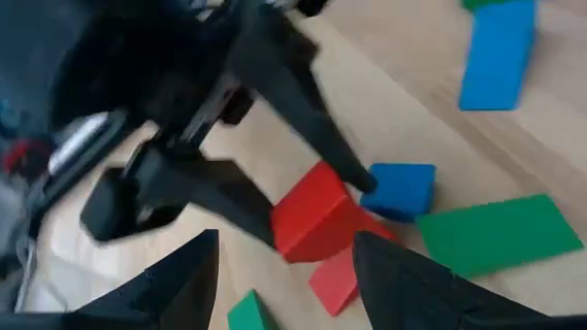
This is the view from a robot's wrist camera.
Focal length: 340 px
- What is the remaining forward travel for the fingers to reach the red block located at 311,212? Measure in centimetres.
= 2.4
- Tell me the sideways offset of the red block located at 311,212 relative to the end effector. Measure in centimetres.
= 1.0 to the right
